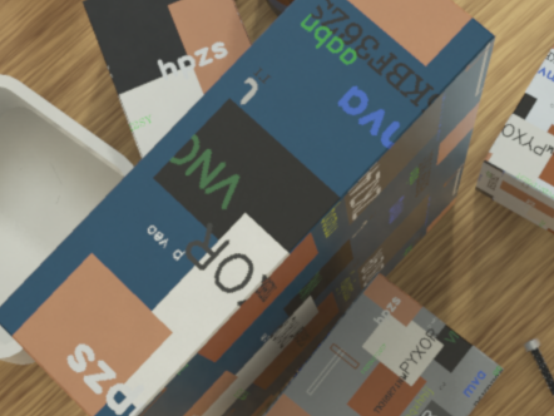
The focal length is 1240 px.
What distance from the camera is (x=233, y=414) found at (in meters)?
0.59

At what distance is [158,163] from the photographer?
0.42 m

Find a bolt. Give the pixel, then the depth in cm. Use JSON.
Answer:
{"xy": [542, 364], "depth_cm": 66.0}

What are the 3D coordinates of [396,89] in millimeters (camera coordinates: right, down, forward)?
(40, -39, 414)

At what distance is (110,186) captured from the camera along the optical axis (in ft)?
2.31

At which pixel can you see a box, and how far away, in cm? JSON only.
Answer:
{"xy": [367, 400], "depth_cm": 49.6}

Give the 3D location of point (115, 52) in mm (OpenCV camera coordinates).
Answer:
(-85, -83, 656)

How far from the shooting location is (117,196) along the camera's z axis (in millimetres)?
415

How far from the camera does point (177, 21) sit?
65.6cm

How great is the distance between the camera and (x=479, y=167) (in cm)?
69.0

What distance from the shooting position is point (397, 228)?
57.4cm

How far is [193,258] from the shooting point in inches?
16.08
